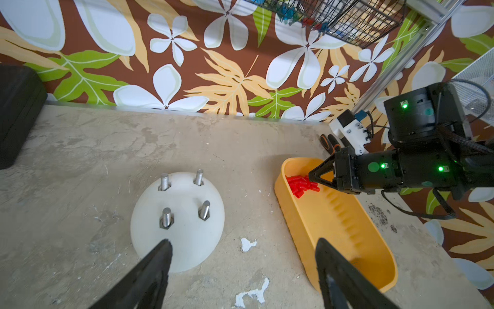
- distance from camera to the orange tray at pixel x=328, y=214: 401 millimetres.
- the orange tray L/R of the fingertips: Right.
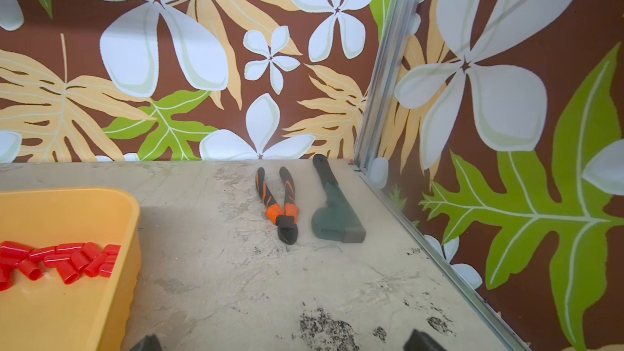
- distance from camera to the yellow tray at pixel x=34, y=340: 189 millimetres.
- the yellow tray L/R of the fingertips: Left.
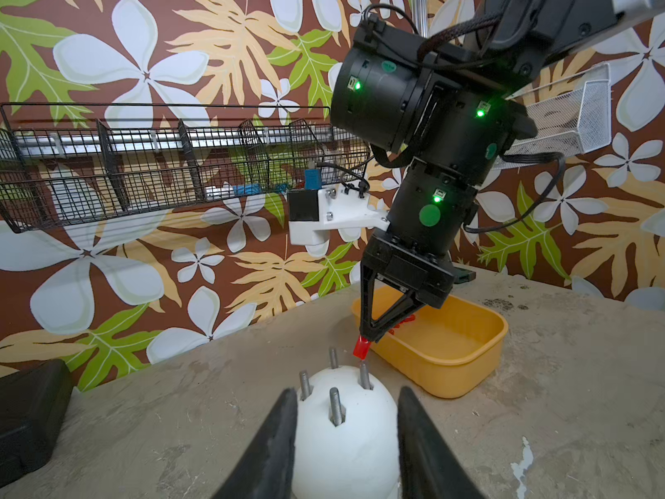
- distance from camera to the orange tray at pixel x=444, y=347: 472 millimetres.
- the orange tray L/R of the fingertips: Right.
